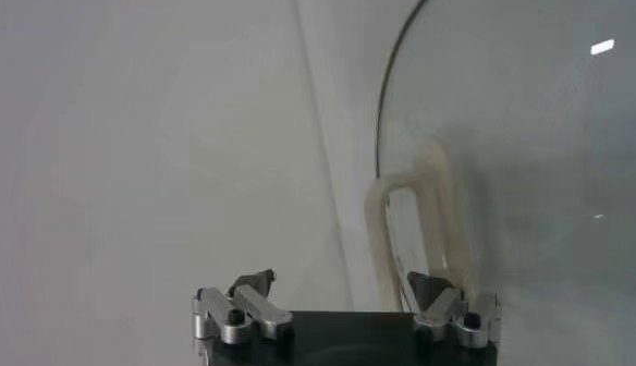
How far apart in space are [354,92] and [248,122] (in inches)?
7.63

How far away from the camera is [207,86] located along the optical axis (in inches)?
19.58

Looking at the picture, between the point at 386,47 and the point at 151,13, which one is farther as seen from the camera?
the point at 151,13

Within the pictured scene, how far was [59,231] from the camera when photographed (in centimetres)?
46.4

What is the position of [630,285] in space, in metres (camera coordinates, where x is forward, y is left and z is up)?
(0.137, -0.125, -0.041)

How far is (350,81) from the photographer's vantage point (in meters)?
0.371

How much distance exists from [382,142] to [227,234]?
0.916 feet

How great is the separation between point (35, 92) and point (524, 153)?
0.548 m

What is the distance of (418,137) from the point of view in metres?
0.276

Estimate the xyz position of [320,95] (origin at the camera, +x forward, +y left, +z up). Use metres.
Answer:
(0.482, -0.004, 0.117)

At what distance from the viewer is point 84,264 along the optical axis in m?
0.469

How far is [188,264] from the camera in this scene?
1.617 ft

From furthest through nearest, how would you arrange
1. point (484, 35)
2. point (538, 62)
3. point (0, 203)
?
point (0, 203), point (484, 35), point (538, 62)

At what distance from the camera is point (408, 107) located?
26.9 cm

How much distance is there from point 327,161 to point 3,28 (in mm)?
433

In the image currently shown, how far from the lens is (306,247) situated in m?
0.521

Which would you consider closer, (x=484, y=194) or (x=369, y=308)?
(x=484, y=194)

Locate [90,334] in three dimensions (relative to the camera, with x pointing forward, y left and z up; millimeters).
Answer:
(470, 296, -198)

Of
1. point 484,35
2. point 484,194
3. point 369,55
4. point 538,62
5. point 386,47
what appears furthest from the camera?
point 369,55

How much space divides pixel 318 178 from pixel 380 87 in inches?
9.25

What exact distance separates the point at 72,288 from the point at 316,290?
0.320m

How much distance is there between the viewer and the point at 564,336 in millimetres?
172

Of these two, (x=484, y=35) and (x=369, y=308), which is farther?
(x=369, y=308)
